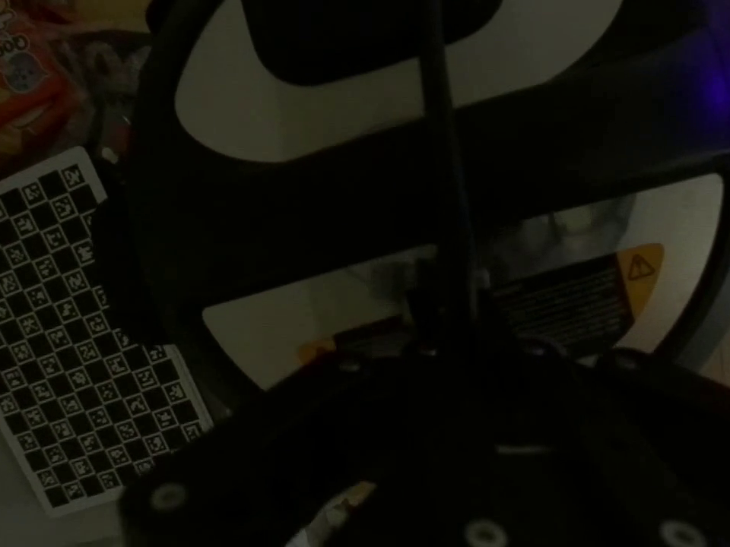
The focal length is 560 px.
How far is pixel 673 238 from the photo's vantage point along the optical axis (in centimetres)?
20.4

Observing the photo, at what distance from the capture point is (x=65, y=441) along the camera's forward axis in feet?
1.68

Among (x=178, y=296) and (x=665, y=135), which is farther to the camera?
(x=178, y=296)

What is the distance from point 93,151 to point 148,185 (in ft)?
0.87

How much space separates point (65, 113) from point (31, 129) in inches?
1.34

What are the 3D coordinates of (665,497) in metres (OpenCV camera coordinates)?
(0.040, 0.030, 0.076)

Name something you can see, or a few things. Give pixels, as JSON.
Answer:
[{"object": "black cable", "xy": [445, 152]}]

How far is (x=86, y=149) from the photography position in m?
0.45

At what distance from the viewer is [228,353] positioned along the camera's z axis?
23.2cm

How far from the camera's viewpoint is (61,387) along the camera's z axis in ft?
1.63

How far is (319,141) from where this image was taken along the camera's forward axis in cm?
21.1

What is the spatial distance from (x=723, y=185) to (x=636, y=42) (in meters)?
0.06

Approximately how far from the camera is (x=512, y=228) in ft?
0.66

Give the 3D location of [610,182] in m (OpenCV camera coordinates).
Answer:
(0.085, -0.031, 0.195)

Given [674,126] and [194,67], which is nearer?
[674,126]

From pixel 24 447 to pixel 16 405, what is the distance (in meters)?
0.04

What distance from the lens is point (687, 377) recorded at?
0.12 m

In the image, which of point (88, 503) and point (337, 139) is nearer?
point (337, 139)
